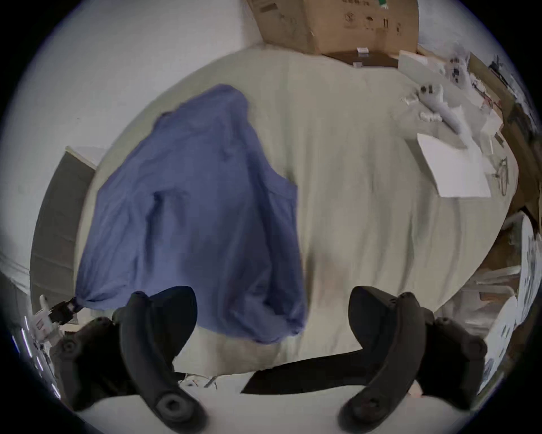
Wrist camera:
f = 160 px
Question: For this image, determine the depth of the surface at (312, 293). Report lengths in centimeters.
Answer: approximately 12.2 cm

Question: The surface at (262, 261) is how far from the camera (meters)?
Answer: approximately 0.145 m

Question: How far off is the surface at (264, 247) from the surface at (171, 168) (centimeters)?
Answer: approximately 21.2 cm

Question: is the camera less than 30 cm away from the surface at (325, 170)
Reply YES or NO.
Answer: YES

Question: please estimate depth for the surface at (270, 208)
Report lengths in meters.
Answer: approximately 0.161 m

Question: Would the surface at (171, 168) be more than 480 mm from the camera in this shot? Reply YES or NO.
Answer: NO

